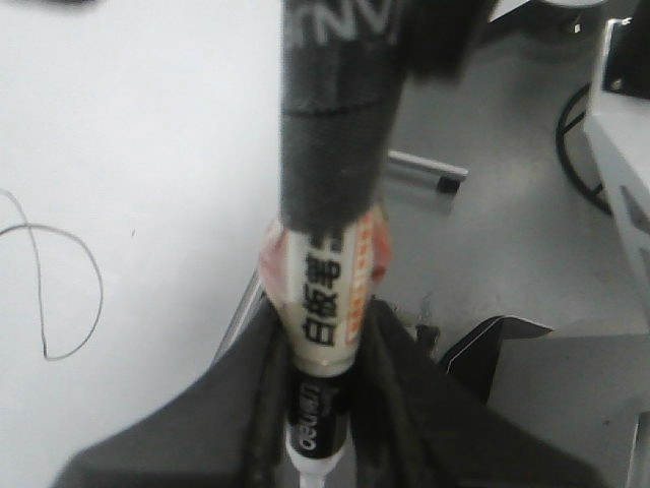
Range to the board near (x=132, y=122)?
Approximately 37 cm
Which is nearest the camera out of the metal bar near (x=430, y=166) and the white marker near (x=323, y=295)?
The white marker
Which would the camera see as farther away: the spot at pixel (x=9, y=80) or the spot at pixel (x=205, y=368)?
The spot at pixel (x=205, y=368)
How much is the distance from the board near (x=132, y=122) to the metal bar near (x=430, y=166)?
Approximately 107 cm
How far away from the viewer does the spot at pixel (x=239, y=351) sit?
Approximately 9 cm
From the camera's point of view, which is nearer: the spot at pixel (x=144, y=141) or the spot at pixel (x=471, y=264)?
The spot at pixel (x=144, y=141)
What's the depth to the spot at pixel (x=480, y=81)?
Approximately 154 cm
distance from camera to the spot at pixel (x=393, y=299)?
Approximately 124 cm
